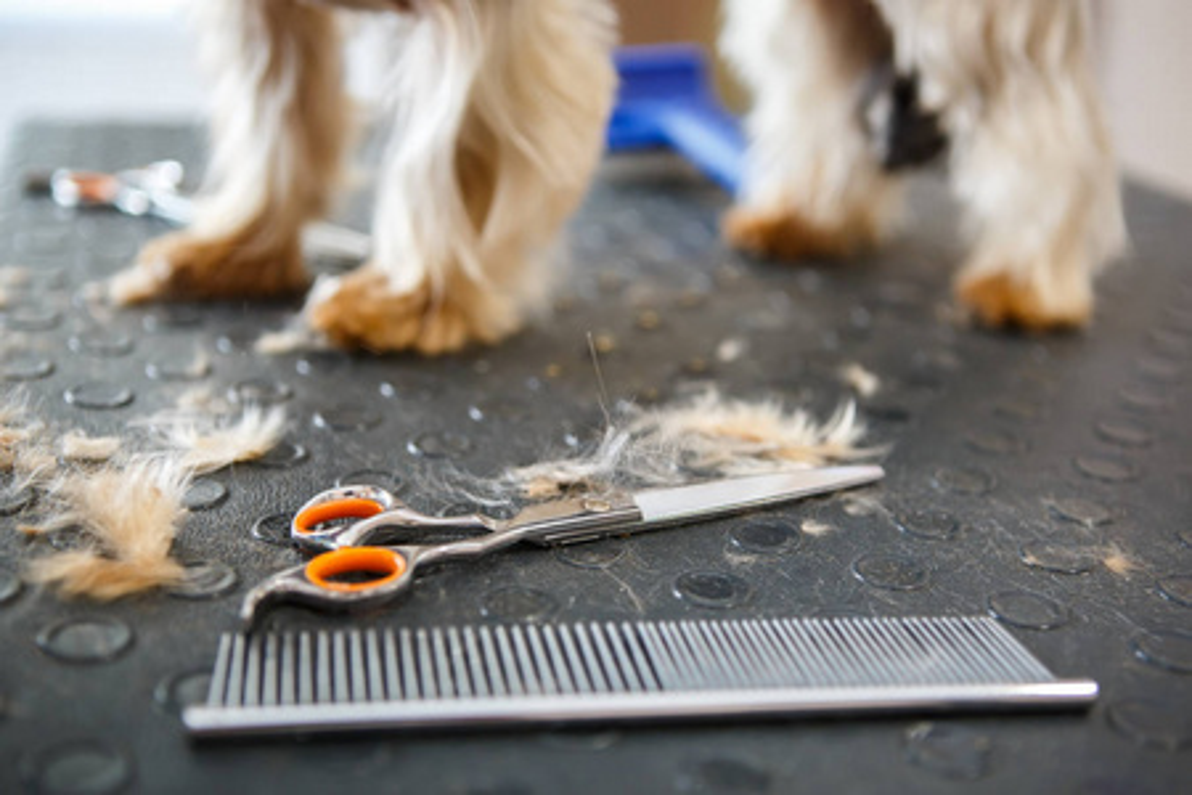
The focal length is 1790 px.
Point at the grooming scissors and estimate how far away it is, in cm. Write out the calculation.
Position in the image: (539, 526)
Edges: (252, 589), (883, 473)
Apparent span = √((883 − 252)² + (589 − 473)²) = 642 px
Physical span ≈ 15.1 cm
Distance = focal length × physical span ÷ apparent span = 1790 × 15.1 ÷ 642 = 42.1 cm
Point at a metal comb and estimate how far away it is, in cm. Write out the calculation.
Position in the image: (621, 674)
Edges: (184, 714), (1090, 682)
Apparent span = √((1090 − 184)² + (714 − 682)²) = 907 px
Physical span ≈ 19.1 cm
Distance = focal length × physical span ÷ apparent span = 1790 × 19.1 ÷ 907 = 37.7 cm
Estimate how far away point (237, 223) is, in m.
0.613
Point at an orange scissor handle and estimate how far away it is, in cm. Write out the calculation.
Position in the image: (356, 565)
Edges: (305, 571), (406, 563)
Apparent span = √((406 − 305)² + (571 − 563)²) = 101 px
Physical span ≈ 2.3 cm
Distance = focal length × physical span ÷ apparent span = 1790 × 2.3 ÷ 101 = 40.8 cm
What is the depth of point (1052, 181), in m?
0.630
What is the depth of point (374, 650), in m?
0.379
